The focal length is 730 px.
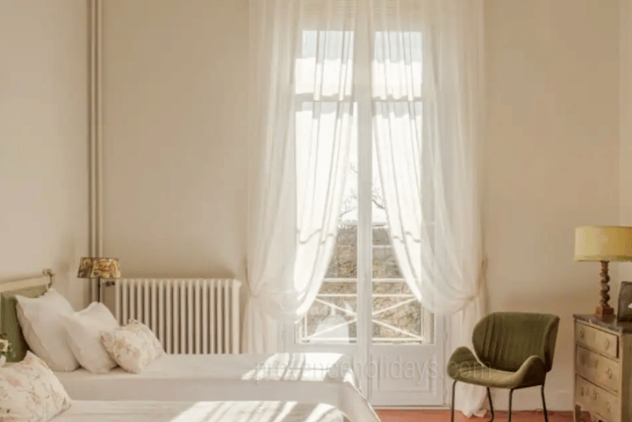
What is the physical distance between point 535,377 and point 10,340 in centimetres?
351

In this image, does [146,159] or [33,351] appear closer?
[33,351]

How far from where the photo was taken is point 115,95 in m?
6.43

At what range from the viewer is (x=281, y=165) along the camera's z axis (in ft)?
20.1

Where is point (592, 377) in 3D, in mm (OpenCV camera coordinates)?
(2026, 1218, 5159)

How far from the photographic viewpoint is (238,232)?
6.31m

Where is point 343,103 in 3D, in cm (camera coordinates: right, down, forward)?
(24, -90, 616)

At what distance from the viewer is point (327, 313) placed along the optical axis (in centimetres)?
630

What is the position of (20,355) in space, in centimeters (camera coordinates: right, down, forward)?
(-189, 93, 482)

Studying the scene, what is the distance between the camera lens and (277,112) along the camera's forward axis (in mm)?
6168

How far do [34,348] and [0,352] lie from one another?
0.45 metres

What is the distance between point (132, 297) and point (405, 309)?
2293 mm

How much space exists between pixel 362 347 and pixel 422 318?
1.88 feet

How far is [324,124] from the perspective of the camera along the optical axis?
6165mm

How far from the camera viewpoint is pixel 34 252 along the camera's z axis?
5.28 m

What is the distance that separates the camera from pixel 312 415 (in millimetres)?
3480

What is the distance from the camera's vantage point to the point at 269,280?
6.13m

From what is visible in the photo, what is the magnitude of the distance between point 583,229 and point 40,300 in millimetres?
3892

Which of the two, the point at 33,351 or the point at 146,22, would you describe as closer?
the point at 33,351

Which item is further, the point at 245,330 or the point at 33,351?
the point at 245,330

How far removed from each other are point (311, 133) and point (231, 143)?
708 millimetres
